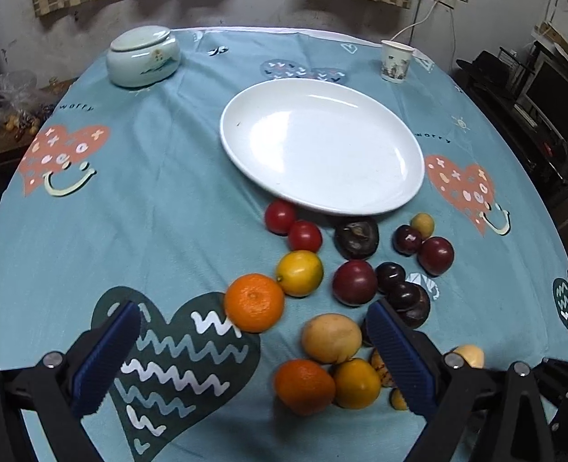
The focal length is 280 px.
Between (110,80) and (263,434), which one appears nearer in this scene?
(263,434)

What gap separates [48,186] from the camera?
9.68 inches

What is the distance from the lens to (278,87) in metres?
0.367

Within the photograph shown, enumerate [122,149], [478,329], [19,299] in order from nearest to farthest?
[19,299] < [478,329] < [122,149]

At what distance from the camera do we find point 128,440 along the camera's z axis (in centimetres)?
14.6

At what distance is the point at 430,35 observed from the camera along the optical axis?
0.947 meters

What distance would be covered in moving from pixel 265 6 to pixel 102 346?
3.964 ft

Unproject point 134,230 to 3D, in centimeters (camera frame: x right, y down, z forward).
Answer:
(-14.4, 0.0, 24.3)

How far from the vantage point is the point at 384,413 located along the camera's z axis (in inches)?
7.40

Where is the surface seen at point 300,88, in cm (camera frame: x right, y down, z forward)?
(2.9, -21.1, 37.9)

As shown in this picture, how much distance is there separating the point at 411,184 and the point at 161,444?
0.353 m

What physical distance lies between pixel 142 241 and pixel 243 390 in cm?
16.1

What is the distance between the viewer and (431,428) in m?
0.046

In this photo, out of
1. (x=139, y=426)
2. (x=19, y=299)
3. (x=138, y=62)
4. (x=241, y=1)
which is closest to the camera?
(x=139, y=426)

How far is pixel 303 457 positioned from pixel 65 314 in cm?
23.3

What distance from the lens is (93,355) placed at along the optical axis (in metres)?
0.064

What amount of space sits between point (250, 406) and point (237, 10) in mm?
1213

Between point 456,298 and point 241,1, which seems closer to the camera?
point 456,298

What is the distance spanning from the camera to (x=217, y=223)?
0.263 meters

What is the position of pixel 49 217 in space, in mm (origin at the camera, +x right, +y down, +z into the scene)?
(-256, -13, 228)

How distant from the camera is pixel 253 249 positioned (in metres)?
0.255

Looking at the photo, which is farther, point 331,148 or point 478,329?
point 331,148

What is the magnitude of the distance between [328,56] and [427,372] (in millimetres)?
609
